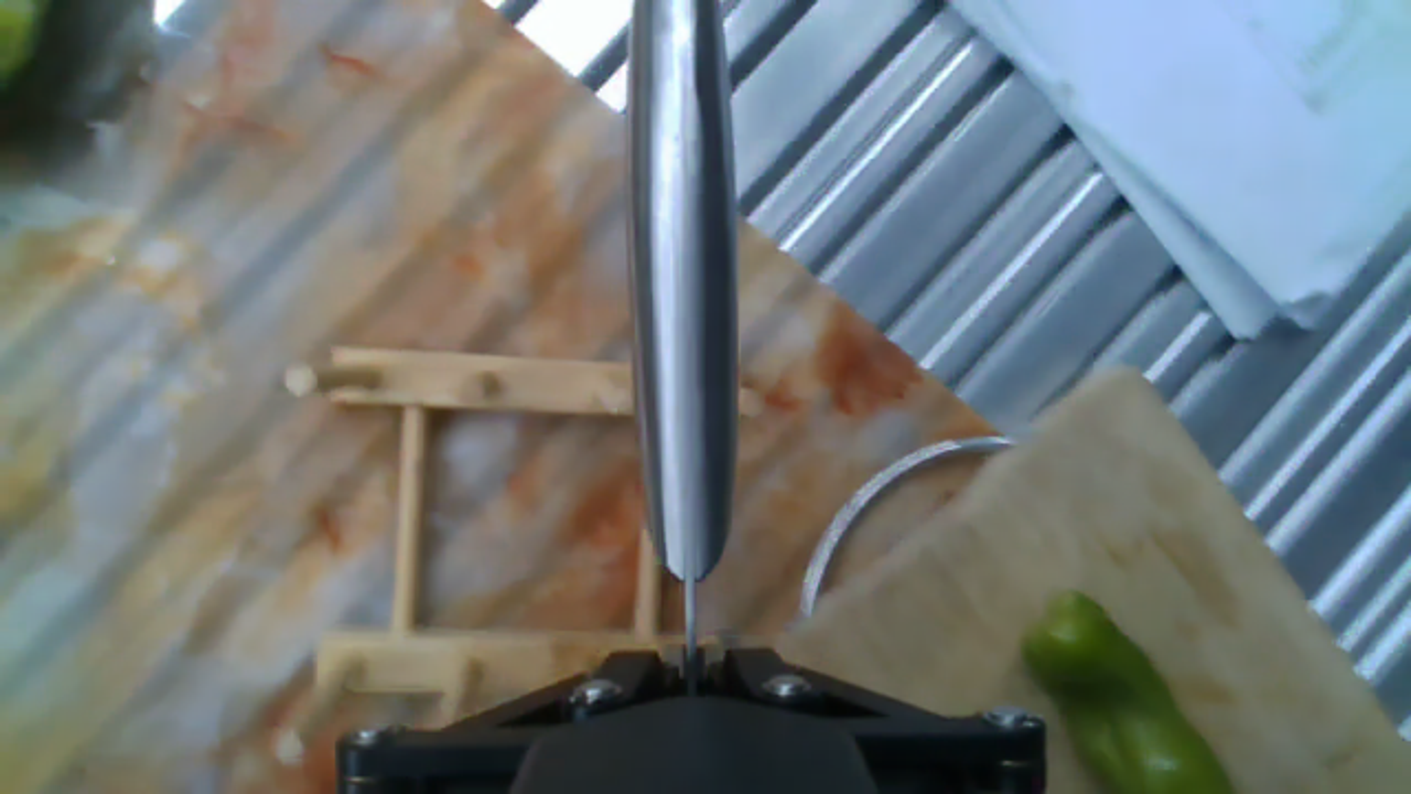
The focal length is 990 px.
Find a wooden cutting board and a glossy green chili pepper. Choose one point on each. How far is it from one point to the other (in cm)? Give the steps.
Wooden cutting board: at (1099, 514), depth ≈ 41.9 cm
Glossy green chili pepper: at (1149, 757), depth ≈ 39.2 cm
Offset across the image ≈ 9.2 cm
Depth offset = 41.9 - 39.2 = 2.7 cm
Distance = √(offset across the image² + depth offset²) = √(9.2² + 2.7²) = 9.6 cm
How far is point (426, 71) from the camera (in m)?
0.39
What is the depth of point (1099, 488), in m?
0.42
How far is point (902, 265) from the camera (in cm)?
42.2
